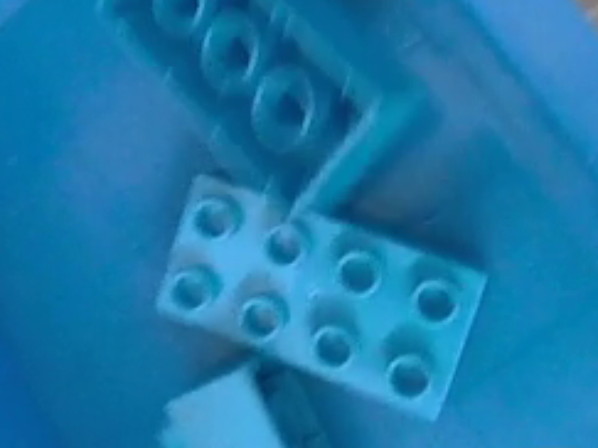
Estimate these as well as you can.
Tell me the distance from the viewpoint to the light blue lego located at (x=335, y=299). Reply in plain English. 19.8 cm.
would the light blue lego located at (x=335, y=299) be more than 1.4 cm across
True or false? true
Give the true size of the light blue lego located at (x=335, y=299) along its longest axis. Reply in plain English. Estimated 6.4 cm.
